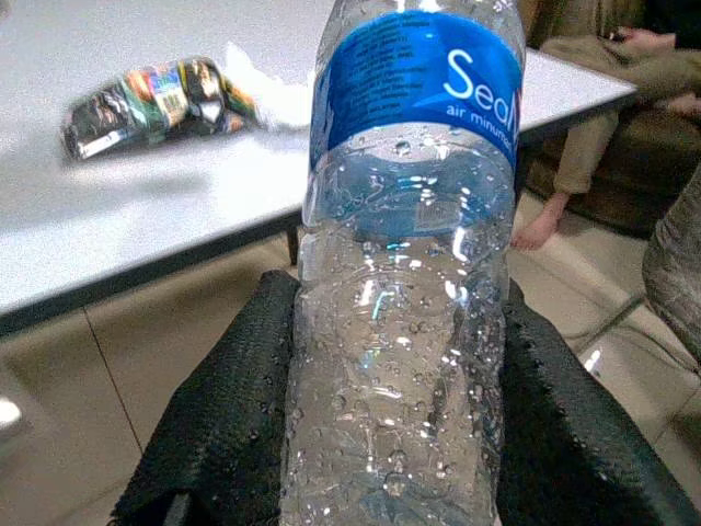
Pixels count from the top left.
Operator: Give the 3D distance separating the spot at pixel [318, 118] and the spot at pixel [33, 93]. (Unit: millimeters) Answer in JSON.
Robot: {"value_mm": 362}
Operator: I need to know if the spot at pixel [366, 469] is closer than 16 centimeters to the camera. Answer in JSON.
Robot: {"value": true}
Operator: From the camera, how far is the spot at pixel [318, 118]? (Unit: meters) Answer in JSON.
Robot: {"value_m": 0.099}
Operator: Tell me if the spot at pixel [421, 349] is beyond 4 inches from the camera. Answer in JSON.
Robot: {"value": false}
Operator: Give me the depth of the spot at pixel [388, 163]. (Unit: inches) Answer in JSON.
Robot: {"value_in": 3.2}
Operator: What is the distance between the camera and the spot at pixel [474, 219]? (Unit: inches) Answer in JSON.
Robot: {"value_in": 3.2}
